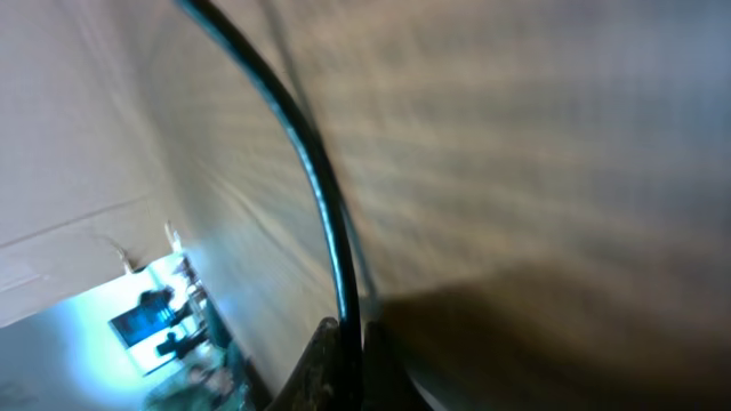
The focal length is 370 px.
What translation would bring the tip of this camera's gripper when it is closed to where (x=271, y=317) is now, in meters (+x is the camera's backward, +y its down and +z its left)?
(-0.106, 0.027, 0.049)

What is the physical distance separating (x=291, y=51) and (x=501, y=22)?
4.4 cm

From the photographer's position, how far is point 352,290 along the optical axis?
0.080 m

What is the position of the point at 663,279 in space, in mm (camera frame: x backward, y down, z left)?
(-33, 7, -27)

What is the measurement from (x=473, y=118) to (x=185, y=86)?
5.55 inches

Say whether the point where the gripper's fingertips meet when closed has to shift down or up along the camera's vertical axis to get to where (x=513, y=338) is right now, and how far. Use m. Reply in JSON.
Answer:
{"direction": "up", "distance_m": 0.016}

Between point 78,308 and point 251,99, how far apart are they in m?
2.282

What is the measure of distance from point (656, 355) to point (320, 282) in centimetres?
8.7

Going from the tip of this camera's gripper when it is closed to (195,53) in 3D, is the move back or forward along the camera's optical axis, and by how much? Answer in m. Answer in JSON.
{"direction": "forward", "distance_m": 0.025}

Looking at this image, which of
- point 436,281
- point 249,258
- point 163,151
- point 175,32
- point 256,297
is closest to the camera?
point 436,281

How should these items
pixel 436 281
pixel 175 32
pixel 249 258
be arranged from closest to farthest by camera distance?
pixel 436 281
pixel 175 32
pixel 249 258

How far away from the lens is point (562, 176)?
3.6 cm

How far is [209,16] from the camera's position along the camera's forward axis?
2.89 inches

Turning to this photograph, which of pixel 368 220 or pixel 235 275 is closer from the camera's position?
pixel 368 220

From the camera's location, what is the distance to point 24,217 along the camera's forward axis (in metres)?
0.664

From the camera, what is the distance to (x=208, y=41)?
106 millimetres

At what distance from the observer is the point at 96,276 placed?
0.755 meters

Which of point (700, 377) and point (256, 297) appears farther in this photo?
point (256, 297)

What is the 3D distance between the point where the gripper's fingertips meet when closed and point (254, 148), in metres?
0.062

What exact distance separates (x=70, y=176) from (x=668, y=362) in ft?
2.829

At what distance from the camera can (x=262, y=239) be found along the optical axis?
0.147m

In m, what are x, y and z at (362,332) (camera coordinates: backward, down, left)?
(-0.088, 0.031, 0.000)

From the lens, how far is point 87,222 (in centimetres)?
71.8

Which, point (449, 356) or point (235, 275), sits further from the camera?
point (235, 275)

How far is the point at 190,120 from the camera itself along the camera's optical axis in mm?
166

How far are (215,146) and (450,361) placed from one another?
122 millimetres

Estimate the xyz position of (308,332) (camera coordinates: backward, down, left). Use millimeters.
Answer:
(-148, 52, 21)
